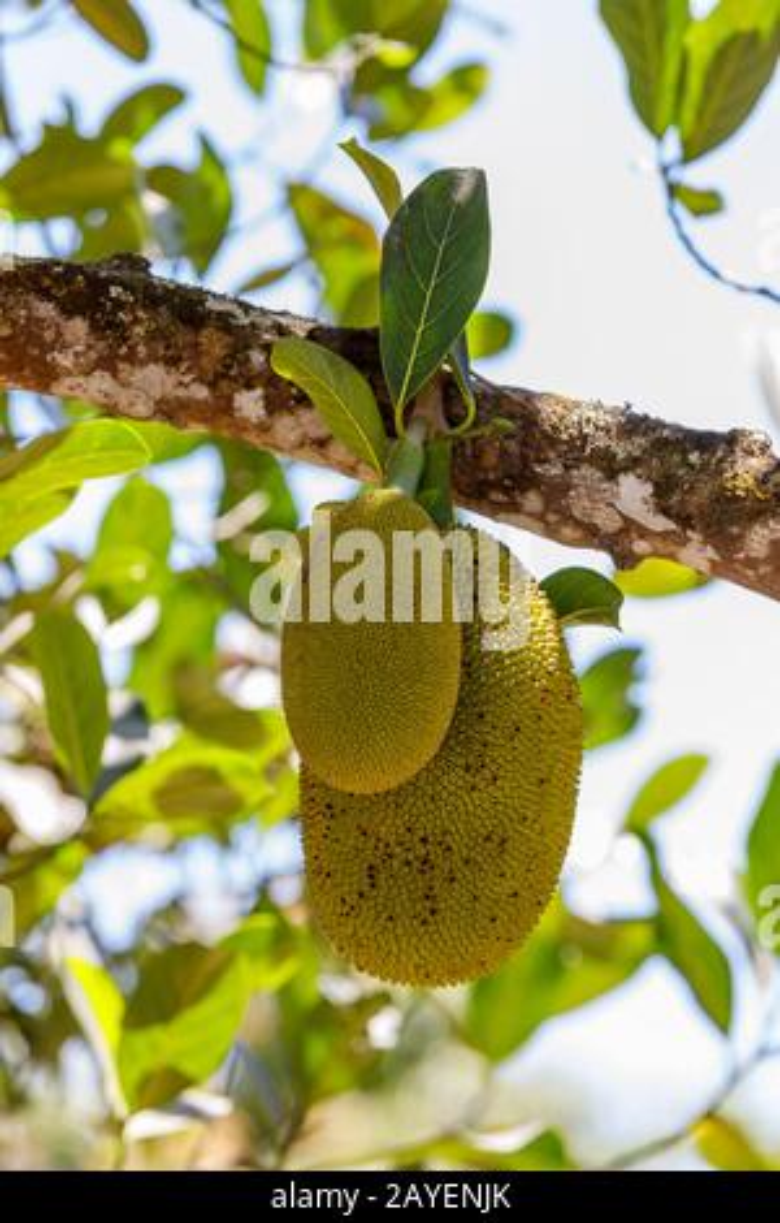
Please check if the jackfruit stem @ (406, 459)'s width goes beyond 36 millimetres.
no
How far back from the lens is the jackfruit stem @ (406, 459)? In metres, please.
1.478
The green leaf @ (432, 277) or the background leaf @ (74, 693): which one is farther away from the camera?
background leaf
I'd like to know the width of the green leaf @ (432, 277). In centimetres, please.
5.4
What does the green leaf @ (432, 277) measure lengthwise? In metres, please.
0.141
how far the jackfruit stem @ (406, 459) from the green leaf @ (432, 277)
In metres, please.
0.097
